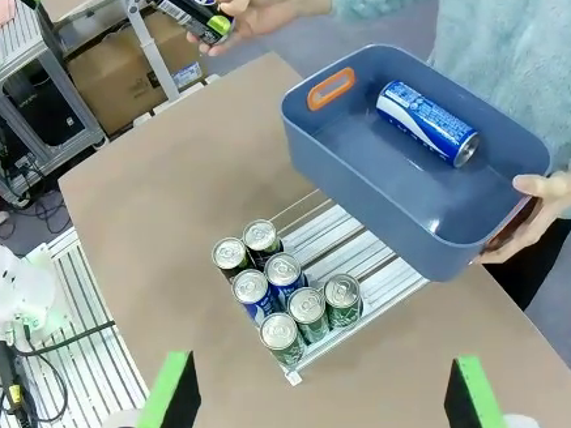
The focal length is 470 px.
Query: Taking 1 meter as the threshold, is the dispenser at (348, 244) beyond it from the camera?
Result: no
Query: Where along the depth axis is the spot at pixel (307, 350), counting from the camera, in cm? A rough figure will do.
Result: That's 73 centimeters.
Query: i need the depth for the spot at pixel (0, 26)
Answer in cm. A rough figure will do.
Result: The camera is 173 centimeters from the spot at pixel (0, 26).
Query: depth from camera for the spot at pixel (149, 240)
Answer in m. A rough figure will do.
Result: I'd estimate 0.89 meters.
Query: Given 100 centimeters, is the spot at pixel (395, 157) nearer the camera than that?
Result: yes
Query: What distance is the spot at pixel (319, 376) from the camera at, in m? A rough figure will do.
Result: About 0.72 meters.
